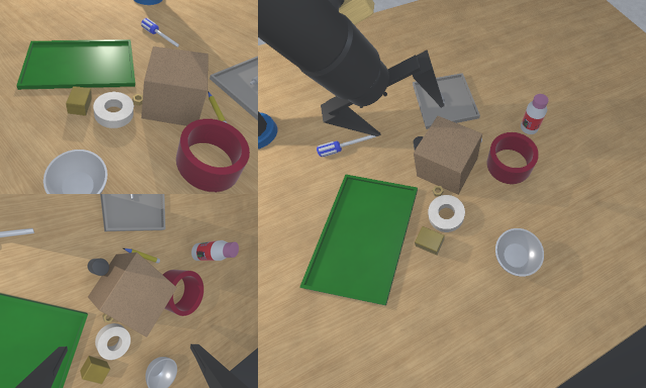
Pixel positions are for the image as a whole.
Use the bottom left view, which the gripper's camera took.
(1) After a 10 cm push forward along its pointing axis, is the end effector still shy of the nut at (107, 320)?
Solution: yep
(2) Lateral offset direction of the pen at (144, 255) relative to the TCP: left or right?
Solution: right
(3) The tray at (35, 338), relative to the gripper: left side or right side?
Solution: left
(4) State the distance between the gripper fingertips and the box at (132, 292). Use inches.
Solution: ~4.2 in
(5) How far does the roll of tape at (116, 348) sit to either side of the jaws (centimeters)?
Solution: 2.5 cm left
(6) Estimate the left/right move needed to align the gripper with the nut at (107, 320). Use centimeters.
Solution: 4.0 cm left
